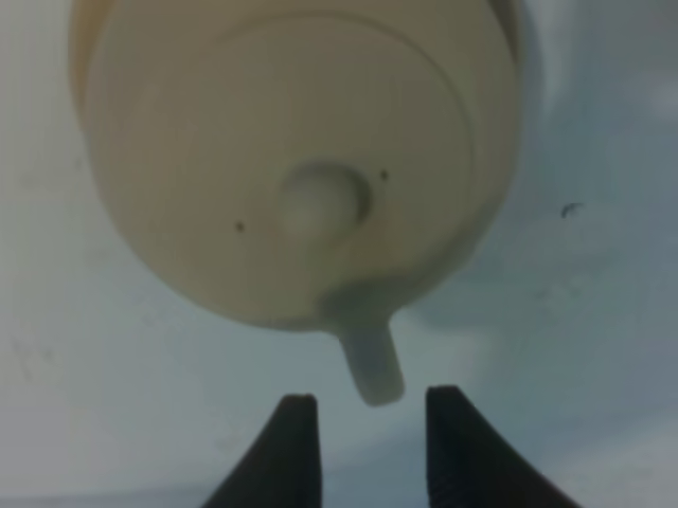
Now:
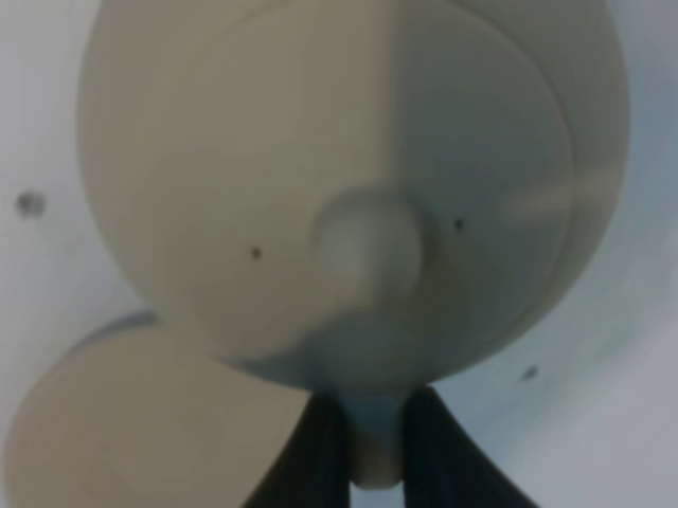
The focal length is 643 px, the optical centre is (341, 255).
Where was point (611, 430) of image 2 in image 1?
out of view
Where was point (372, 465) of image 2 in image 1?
moved
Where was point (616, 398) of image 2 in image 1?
out of view
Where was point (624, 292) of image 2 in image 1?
out of view
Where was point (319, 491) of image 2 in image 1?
on the gripper
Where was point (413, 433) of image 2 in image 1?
on the gripper
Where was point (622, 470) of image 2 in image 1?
out of view
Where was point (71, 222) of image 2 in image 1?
out of view
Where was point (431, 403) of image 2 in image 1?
on the gripper
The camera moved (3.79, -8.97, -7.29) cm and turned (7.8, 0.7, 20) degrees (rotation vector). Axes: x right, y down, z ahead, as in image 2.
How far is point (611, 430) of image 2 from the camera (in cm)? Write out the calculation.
In image 1: out of view, so can't triangulate
Depth ≈ 31.1 cm
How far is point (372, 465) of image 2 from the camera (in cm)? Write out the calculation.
In image 1: it moved, so can't triangulate
Depth ≈ 10.9 cm
